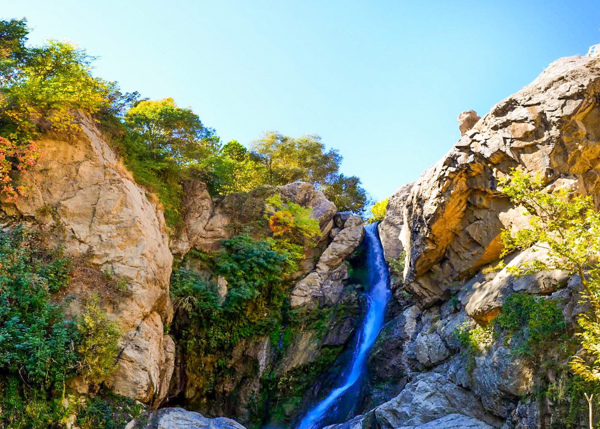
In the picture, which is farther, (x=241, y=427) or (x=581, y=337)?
(x=241, y=427)

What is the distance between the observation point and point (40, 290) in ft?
62.2

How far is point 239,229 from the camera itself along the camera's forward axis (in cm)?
2829

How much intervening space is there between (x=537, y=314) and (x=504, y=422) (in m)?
3.58

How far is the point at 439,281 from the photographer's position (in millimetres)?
24005

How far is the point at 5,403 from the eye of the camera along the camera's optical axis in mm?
17324

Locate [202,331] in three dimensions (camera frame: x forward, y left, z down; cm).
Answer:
(2480, 424, 515)

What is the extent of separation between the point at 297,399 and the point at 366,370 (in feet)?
10.9

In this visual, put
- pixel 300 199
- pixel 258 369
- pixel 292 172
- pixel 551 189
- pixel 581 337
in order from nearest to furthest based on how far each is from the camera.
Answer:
1. pixel 581 337
2. pixel 551 189
3. pixel 258 369
4. pixel 300 199
5. pixel 292 172

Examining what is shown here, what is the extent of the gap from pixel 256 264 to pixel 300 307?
299 cm

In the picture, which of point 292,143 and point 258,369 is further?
point 292,143

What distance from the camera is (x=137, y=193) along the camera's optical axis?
24.2 m

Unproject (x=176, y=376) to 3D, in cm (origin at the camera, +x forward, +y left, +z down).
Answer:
(2424, 524, 693)

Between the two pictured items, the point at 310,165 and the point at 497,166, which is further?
the point at 310,165

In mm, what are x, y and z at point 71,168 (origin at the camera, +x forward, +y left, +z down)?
(22920, 8973, -1800)

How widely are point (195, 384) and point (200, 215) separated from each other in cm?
811

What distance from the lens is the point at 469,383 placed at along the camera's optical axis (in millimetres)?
18328

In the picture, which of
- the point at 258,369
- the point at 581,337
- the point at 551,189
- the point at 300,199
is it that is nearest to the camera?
the point at 581,337

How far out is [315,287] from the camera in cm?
2751

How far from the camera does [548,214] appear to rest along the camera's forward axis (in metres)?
14.4

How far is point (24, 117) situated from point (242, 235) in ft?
33.5

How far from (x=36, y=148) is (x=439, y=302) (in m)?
17.2

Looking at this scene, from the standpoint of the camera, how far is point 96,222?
72.8 feet
